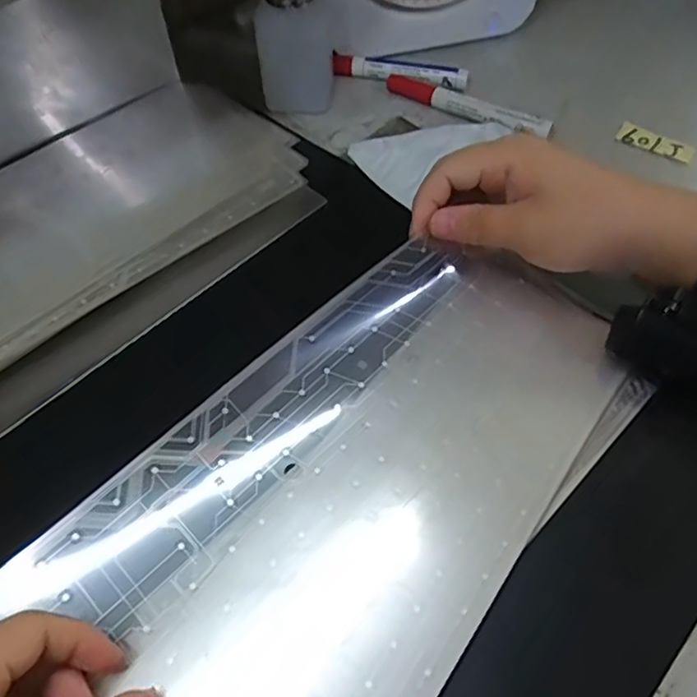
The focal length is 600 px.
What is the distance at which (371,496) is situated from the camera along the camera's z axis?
11.98 inches

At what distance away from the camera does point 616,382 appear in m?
0.343

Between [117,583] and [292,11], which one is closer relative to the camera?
[117,583]

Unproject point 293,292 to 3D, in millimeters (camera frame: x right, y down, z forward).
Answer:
(-61, -62, 660)

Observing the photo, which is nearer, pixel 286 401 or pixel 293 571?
pixel 293 571

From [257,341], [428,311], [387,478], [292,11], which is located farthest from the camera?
[257,341]

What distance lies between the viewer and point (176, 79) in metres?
0.485

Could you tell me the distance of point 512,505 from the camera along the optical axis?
0.984 ft

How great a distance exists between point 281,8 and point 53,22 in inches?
6.17

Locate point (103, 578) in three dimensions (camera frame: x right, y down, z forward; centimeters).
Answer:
(-11.6, 10.9, 28.5)

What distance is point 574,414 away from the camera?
33.5 centimetres

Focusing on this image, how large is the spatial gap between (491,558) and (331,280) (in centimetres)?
41.8

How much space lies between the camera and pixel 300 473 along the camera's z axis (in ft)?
1.023

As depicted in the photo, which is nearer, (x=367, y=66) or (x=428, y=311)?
(x=428, y=311)

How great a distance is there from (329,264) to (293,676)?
453mm

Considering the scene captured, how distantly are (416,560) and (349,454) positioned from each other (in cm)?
6.3

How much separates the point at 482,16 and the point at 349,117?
160 millimetres

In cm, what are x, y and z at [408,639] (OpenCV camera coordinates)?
(2.7, 12.9, 26.8)

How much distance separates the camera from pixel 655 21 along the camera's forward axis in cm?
60.8

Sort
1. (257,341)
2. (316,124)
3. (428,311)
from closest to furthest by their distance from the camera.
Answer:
(428,311) < (316,124) < (257,341)

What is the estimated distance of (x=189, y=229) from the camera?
397 millimetres

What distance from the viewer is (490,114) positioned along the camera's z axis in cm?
47.9

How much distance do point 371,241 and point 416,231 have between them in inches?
11.52
